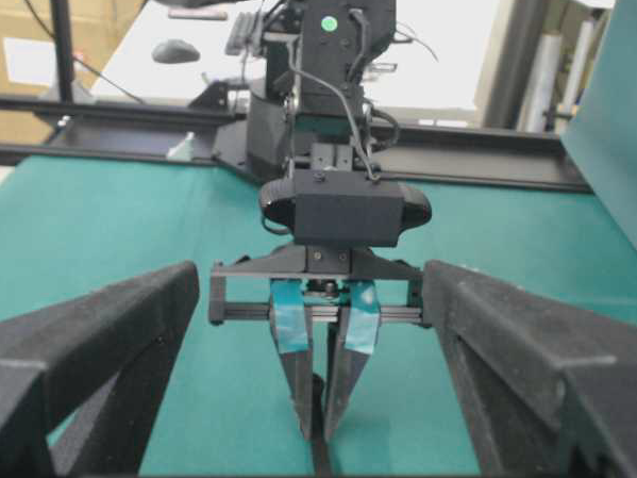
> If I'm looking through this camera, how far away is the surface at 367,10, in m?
Its depth is about 0.445 meters.
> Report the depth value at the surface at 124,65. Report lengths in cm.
Approximately 142.8 centimeters.
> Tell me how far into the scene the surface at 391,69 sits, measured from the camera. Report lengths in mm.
Looks like 1533 millimeters.
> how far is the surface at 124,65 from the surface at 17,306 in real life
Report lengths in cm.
Best guess: 93.9 centimeters.
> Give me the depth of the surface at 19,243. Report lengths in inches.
The camera is 27.3 inches from the surface at 19,243.
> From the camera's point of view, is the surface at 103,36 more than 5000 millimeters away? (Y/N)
N
